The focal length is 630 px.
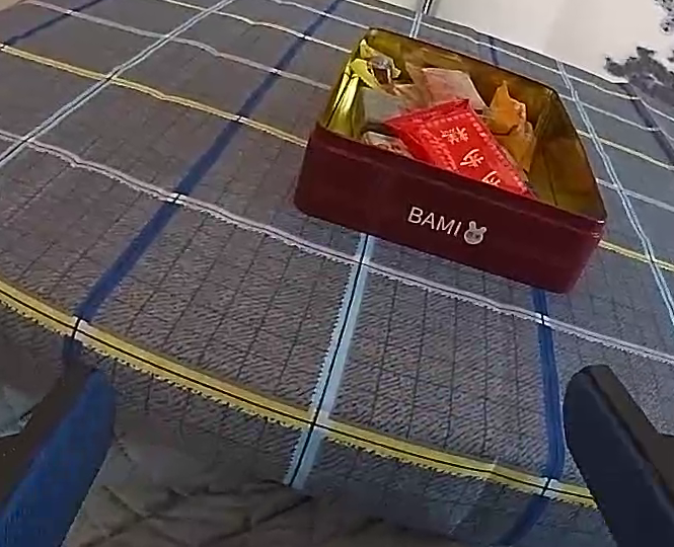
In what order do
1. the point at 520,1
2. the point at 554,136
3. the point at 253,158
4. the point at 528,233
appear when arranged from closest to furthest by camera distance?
the point at 528,233
the point at 253,158
the point at 554,136
the point at 520,1

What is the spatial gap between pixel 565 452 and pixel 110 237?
232mm

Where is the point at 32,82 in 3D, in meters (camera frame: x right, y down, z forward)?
(-0.215, -0.129, 0.388)

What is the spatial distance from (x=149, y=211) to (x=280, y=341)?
10.5 cm

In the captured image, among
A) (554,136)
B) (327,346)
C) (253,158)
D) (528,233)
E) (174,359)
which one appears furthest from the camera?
(554,136)

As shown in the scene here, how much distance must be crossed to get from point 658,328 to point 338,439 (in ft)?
0.741

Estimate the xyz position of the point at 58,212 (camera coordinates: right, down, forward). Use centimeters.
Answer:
(-14.0, -2.8, 29.1)

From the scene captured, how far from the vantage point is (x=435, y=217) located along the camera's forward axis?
338mm

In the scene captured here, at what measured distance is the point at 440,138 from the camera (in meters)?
0.380

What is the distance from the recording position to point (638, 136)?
2.111 feet

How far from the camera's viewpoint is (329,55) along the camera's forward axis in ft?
1.859

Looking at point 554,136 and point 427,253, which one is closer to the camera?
point 427,253

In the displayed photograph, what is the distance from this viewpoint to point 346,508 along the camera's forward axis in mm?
260

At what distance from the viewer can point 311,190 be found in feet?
1.128

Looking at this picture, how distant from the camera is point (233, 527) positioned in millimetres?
366

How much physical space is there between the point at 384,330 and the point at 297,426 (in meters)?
0.069

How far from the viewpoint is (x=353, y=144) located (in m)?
0.323

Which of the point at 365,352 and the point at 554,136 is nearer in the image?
the point at 365,352

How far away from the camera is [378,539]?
11.09 inches

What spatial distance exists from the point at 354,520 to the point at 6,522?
0.254 meters

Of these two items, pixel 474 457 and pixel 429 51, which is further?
pixel 429 51

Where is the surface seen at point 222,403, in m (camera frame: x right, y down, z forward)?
(-0.046, 0.053, 0.246)

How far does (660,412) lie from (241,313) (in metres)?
0.219
